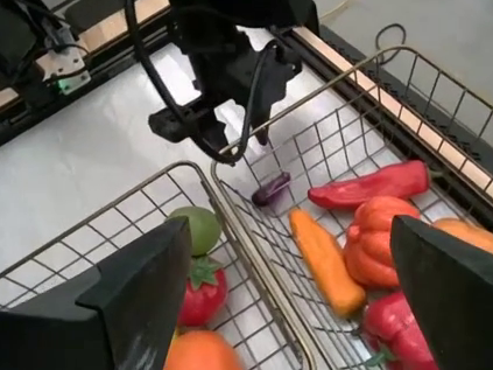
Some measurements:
Question: How would the fingertips need to move, in millimeters along the camera axes x right, y down, z forward, to reach the carrot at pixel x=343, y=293? Give x, y, z.
Answer: [68, 95, 240]

Question: Report the 3D vector pointing from the gripper's fingertips to the red pepper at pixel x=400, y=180. Axes: x right, y down, z forward. Units: millimeters.
Answer: [133, -8, 273]

